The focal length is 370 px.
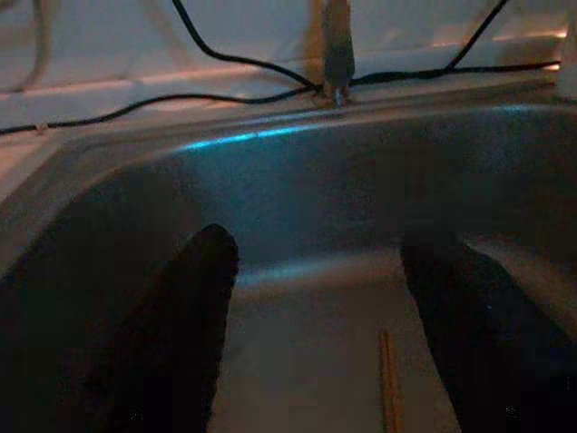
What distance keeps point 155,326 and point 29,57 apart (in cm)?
41.1

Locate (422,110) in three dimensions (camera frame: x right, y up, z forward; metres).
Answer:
(0.129, 0.102, 0.351)

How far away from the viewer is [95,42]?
14.04 inches

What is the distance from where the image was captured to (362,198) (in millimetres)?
374

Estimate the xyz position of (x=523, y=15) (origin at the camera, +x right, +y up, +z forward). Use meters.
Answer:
(0.268, 0.230, 0.414)

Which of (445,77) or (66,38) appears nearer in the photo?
(66,38)

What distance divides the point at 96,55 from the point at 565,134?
1.506ft

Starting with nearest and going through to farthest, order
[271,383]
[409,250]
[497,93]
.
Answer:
[409,250] < [271,383] < [497,93]

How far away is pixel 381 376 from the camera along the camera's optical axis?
31.5 cm

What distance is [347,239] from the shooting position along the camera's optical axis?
39.4 centimetres

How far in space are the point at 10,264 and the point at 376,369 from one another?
283 millimetres

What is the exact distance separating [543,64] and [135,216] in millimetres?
482

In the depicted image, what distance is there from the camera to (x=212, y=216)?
0.345 m

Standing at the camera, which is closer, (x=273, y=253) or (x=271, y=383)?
(x=271, y=383)

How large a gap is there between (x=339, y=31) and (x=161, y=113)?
198mm

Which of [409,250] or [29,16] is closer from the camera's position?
[409,250]

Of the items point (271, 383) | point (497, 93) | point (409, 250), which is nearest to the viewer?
point (409, 250)

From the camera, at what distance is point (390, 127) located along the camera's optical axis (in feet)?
1.139

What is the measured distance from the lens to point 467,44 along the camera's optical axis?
16.03 inches

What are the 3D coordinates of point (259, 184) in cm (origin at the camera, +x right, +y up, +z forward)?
(-2.8, 3.0, 34.7)

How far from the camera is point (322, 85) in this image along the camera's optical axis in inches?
15.38

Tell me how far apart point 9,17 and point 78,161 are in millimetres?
159

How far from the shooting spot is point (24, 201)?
0.821ft
